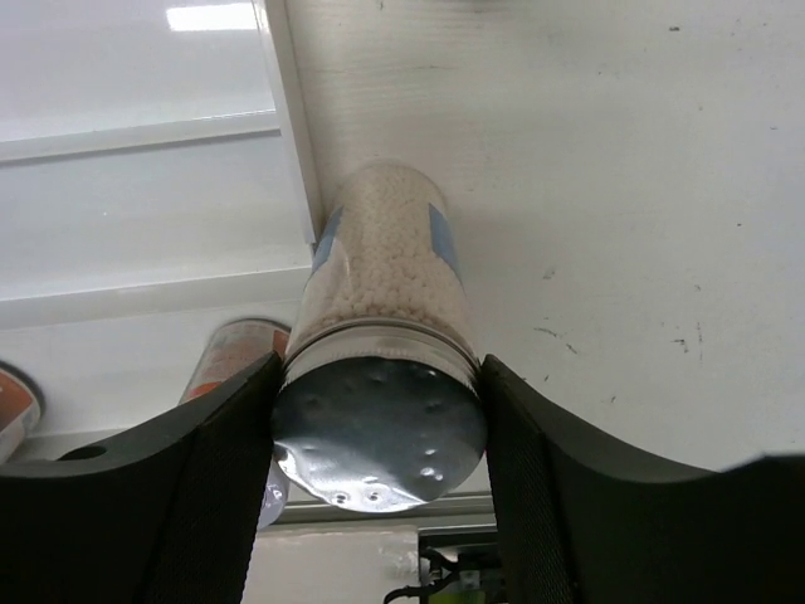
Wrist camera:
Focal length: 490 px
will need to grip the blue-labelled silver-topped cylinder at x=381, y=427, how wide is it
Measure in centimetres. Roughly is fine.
5 centimetres.
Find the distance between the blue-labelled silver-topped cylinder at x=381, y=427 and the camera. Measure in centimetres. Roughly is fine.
12 centimetres.
